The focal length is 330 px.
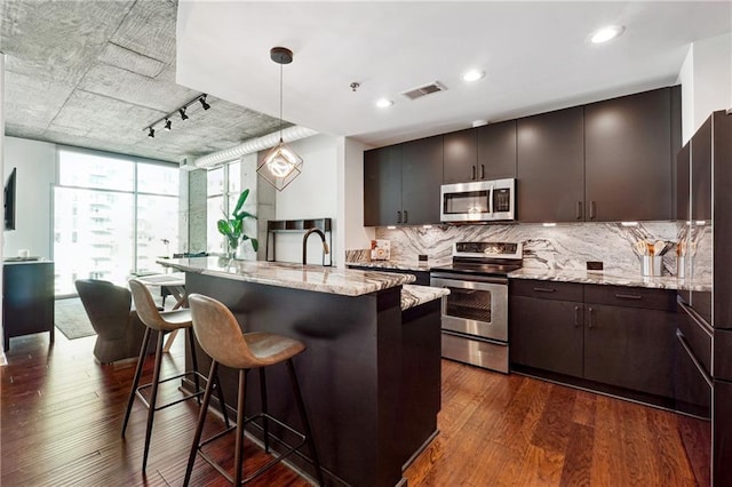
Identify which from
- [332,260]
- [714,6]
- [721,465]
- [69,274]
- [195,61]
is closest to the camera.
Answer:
[721,465]

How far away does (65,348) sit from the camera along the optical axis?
374cm

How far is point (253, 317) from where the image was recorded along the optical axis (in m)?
2.13

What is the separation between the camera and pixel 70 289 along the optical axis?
6.49 m

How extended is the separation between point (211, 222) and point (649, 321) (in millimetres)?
7250

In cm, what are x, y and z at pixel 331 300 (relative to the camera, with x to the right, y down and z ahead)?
(-17, 28, 167)

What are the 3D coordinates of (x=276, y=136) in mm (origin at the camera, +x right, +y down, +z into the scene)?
(-1326, -1579, 4922)

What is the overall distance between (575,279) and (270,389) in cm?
249

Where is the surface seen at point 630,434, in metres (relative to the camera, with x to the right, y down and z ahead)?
(1.71, 1.23, 2.15)

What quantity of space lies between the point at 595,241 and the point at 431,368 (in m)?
2.30

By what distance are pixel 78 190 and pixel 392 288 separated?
25.1ft

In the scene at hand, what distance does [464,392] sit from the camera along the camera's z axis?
2.75 m

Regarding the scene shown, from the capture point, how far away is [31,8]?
2.42 m

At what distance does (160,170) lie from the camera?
25.0 ft

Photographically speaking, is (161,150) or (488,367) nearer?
(488,367)

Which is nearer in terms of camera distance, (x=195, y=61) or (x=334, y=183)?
(x=195, y=61)

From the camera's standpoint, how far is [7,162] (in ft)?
18.8

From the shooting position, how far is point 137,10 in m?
2.46

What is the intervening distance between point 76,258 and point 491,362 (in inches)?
303

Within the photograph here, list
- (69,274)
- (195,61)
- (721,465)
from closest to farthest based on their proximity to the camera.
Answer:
(721,465) → (195,61) → (69,274)

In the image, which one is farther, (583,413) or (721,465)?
(583,413)

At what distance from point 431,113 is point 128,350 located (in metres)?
3.90

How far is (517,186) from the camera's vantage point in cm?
333
